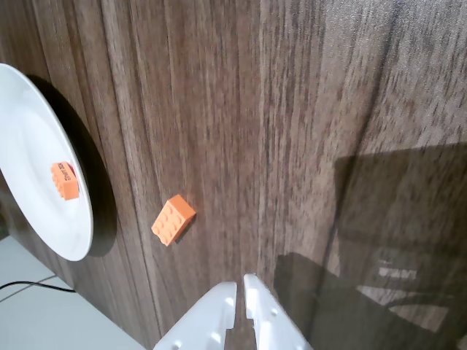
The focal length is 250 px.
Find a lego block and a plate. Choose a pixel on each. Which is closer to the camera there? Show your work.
Lego block: pixel (174, 219), depth ≈ 16.5 cm
Plate: pixel (29, 131), depth ≈ 27.3 cm
Depths: 16.5 < 27.3
Answer: lego block
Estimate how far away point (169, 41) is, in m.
0.13
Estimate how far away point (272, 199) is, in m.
0.13
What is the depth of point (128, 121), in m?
0.17
